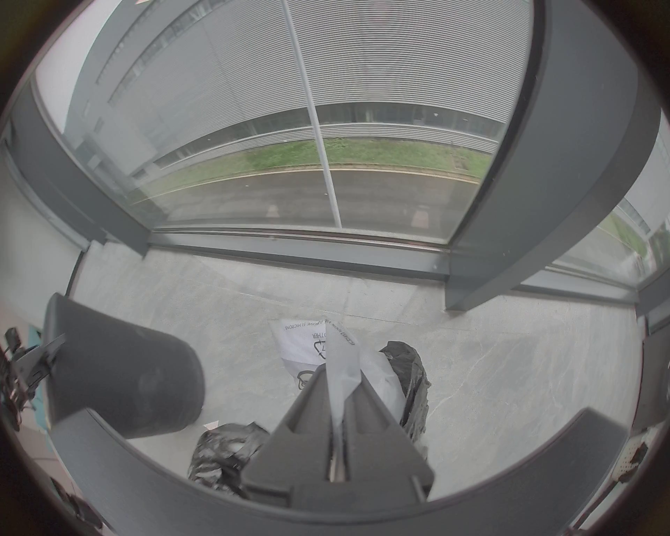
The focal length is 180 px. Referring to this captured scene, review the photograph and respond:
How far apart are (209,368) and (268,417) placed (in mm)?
218

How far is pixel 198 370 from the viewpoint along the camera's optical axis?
0.400 m

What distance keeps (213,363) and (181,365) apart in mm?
89

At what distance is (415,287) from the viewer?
497 millimetres

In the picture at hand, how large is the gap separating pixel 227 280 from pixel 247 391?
33.6 cm

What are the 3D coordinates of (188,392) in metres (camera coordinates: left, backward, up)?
(0.371, -0.334, -0.319)

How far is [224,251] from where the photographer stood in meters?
0.568

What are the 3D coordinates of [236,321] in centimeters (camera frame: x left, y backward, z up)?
(27.1, -46.1, -14.8)

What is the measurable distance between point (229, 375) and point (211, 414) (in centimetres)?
15.2

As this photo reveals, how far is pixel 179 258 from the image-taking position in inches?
24.51

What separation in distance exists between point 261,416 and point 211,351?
0.766 feet

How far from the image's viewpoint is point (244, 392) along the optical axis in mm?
416

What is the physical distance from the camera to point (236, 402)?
411mm

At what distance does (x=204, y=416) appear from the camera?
1.188ft

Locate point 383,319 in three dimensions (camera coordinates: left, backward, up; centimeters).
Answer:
(-13.8, -47.0, -13.7)

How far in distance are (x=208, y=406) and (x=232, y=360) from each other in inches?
6.59

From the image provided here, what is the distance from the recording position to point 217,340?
1.482ft

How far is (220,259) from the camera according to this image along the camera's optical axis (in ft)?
1.913
